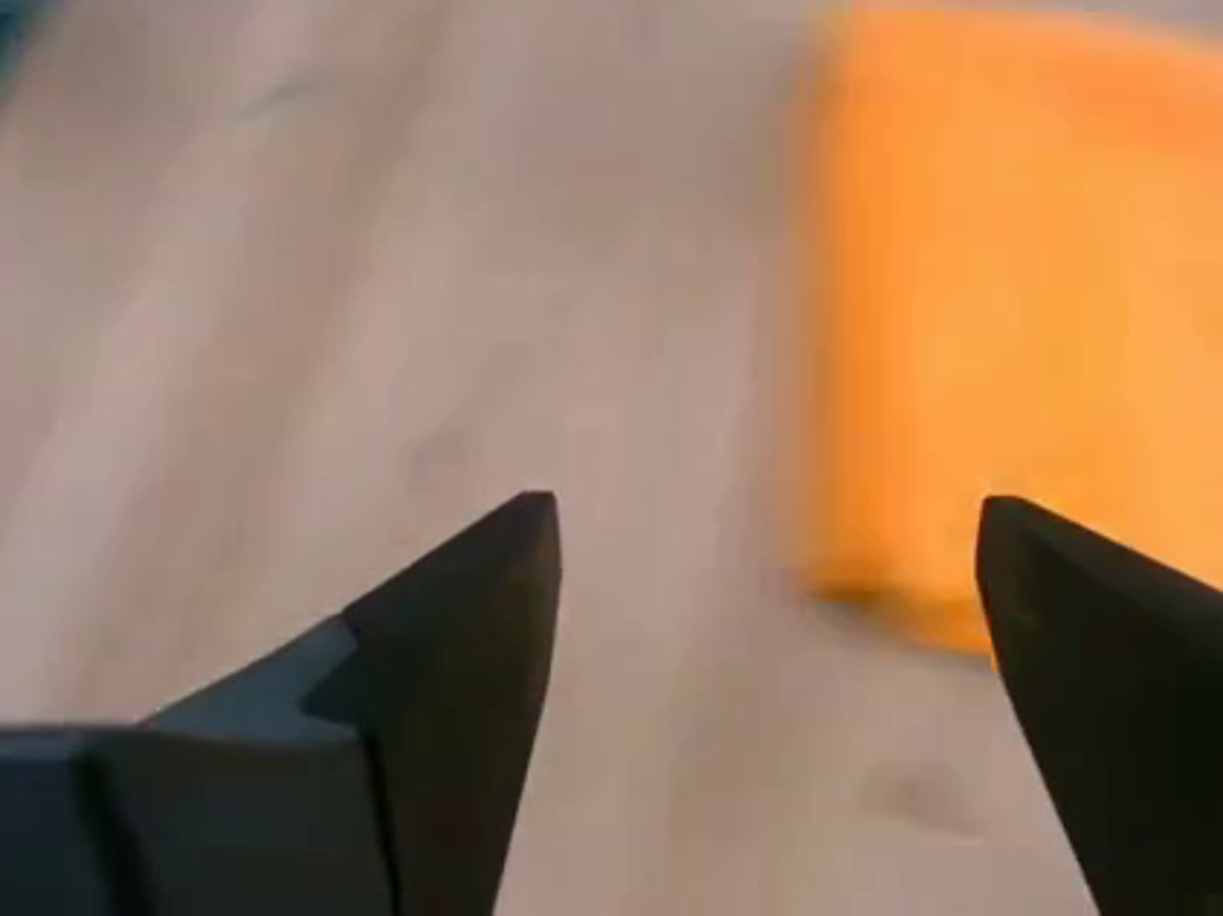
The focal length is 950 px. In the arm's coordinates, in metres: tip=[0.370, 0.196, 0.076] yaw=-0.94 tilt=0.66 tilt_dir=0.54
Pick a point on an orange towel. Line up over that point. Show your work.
Orange towel: at (1204, 265)
Going straight down, the gripper lands at: (690, 612)
Gap right in the picture ≈ 0.125 m
Gap up in the picture ≈ 0.082 m
Picture right, in the arm's axes = (cos(yaw), sin(yaw)) = (cos(-0.94), sin(-0.94)) = (0.590, -0.808)
Picture up, in the arm's axes = (-sin(yaw), cos(yaw)) = (0.808, 0.590)
Move = gap right × picture right + gap up × picture up = 0.125 × (0.590, -0.808) + 0.082 × (0.808, 0.590) = (0.140, -0.053) m
Target = tip + move = (0.370, 0.196) + (0.140, -0.053) = (0.510, 0.143) m
Length of the move = √(0.140² + (-0.053)²) = 0.150 m
Lined up to begin with (within 0.02 m)? 0.150 ≥ 0.02, so no
